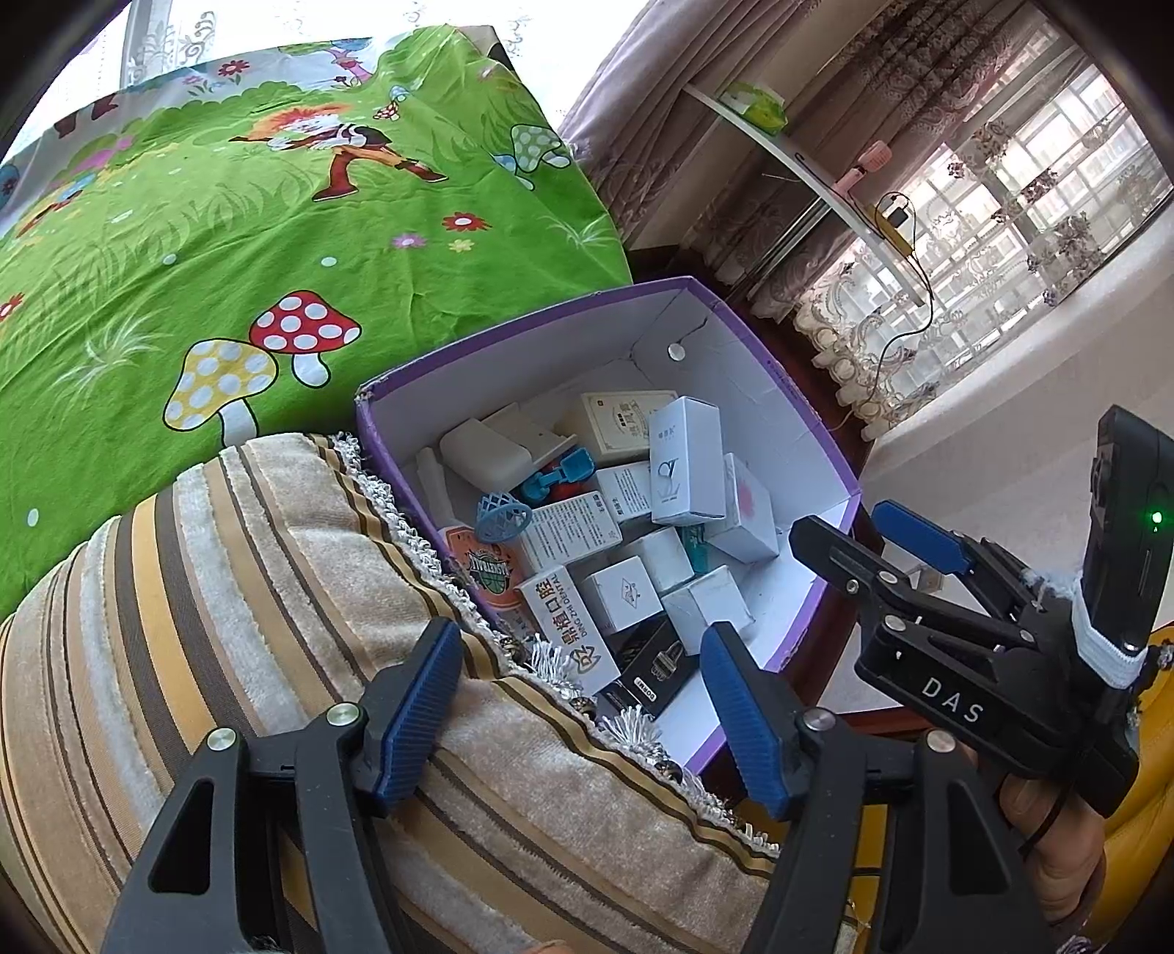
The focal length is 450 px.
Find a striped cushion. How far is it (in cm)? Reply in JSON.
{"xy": [246, 601], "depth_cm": 8.7}
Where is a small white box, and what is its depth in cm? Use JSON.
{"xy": [687, 428], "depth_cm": 29.7}
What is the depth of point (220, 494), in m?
0.111
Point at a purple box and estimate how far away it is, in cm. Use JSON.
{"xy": [605, 339], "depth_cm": 35.7}
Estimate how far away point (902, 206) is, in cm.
82.1
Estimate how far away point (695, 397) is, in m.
0.413
